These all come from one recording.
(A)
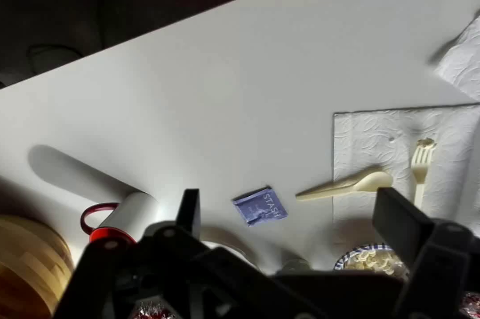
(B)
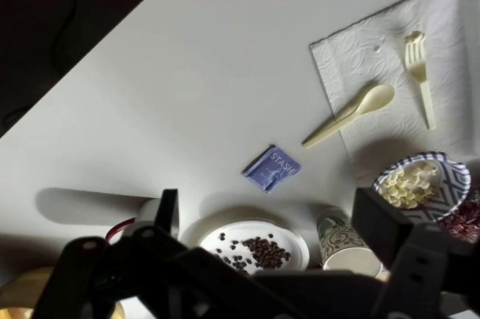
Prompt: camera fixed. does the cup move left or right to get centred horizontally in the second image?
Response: left

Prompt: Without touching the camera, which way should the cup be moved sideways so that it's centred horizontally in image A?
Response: right

